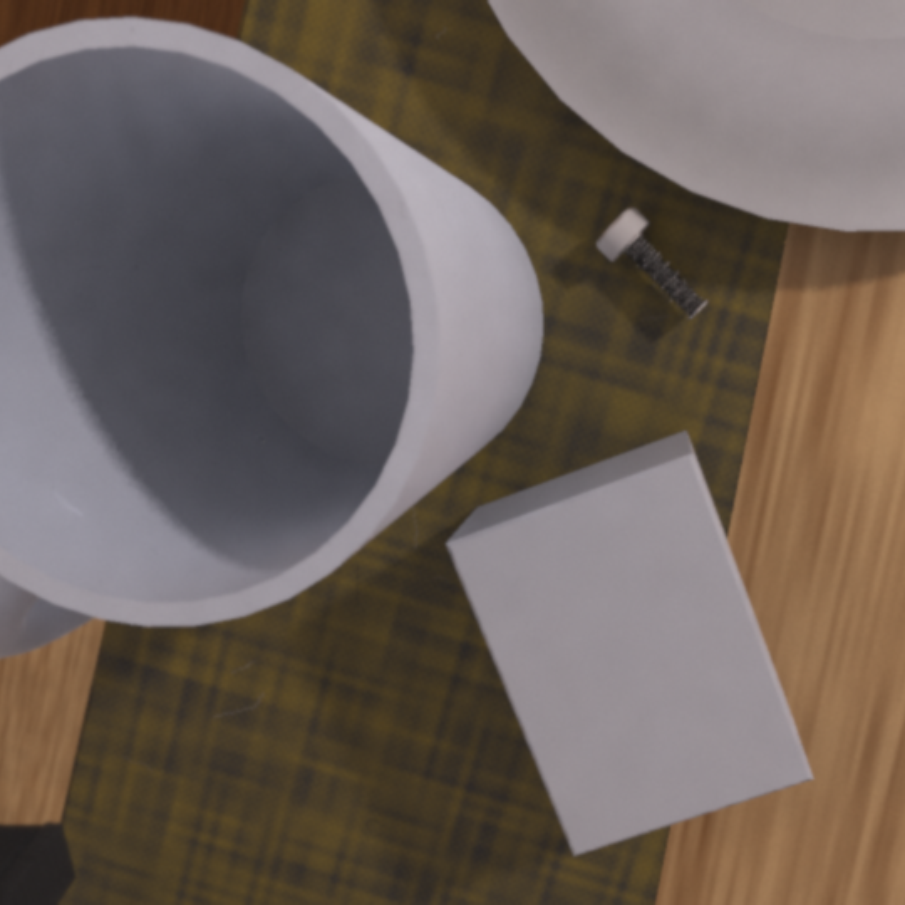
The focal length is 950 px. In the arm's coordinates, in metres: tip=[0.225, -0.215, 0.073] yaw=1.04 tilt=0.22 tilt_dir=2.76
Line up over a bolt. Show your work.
Bolt: at (647, 258)
Spot straight below the gripper: (634, 575)
Error right in the picture ≈ 0.001 m
Error up in the picture ≈ 0.061 m
Picture right, in the arm's axes = (cos(yaw), sin(yaw)) = (cos(1.04), sin(1.04)) = (0.506, 0.862)
Picture up, in the arm's axes = (-sin(yaw), cos(yaw)) = (-0.862, 0.506)
Move = error right · picture right + error up · picture up = 0.001 · (0.506, 0.862) + 0.061 · (-0.862, 0.506) = (-0.052, 0.032) m
New position = tip + move = (0.225, -0.215) + (-0.052, 0.032) = (0.173, -0.183) m
Distance to move = √((-0.052)² + 0.032²) = 0.061 m
Lined up before moving (within 0.02 m)? 0.061 ≥ 0.02, so no
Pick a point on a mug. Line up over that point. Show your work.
Mug: at (220, 329)
Spot straight below the gripper: (634, 575)
Error right in the picture ≈ -0.088 m
Error up in the picture ≈ 0.046 m
Picture right, in the arm's axes = (cos(yaw), sin(yaw)) = (cos(1.04), sin(1.04)) = (0.506, 0.862)
Picture up, in the arm's axes = (-sin(yaw), cos(yaw)) = (-0.862, 0.506)
Move = error right · picture right + error up · picture up = -0.088 · (0.506, 0.862) + 0.046 · (-0.862, 0.506) = (-0.084, -0.053) m
New position = tip + move = (0.225, -0.215) + (-0.084, -0.053) = (0.141, -0.268) m
Distance to move = √((-0.084)² + (-0.053)²) = 0.099 m
Lined up before moving (within 0.02 m)? 0.099 ≥ 0.02, so no
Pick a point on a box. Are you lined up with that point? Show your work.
Box: at (629, 646)
Spot straight below the gripper: (634, 575)
Error right in the picture ≈ -0.001 m
Error up in the picture ≈ -0.014 m
Picture right, in the arm's axes = (cos(yaw), sin(yaw)) = (cos(1.04), sin(1.04)) = (0.506, 0.862)
Picture up, in the arm's axes = (-sin(yaw), cos(yaw)) = (-0.862, 0.506)
Move = error right · picture right + error up · picture up = -0.001 · (0.506, 0.862) + (-0.014) · (-0.862, 0.506) = (0.012, -0.008) m
New position = tip + move = (0.225, -0.215) + (0.012, -0.008) = (0.237, -0.223) m
Distance to move = √(0.012² + (-0.008)²) = 0.014 m
Lined up (within 0.02 m)? 0.014 < 0.02, so yes
